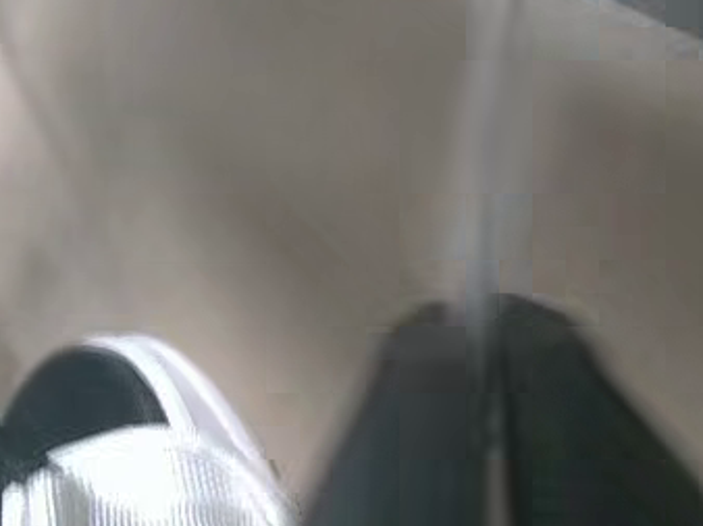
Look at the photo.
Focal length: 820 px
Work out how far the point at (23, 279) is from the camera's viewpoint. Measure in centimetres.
~27.7 cm

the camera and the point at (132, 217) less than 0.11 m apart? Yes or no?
No

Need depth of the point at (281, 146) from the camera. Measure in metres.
~0.203 m

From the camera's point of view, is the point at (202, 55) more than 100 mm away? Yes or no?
Yes

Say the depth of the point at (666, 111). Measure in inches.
~5.3 in

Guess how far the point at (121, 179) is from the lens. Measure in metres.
~0.249 m

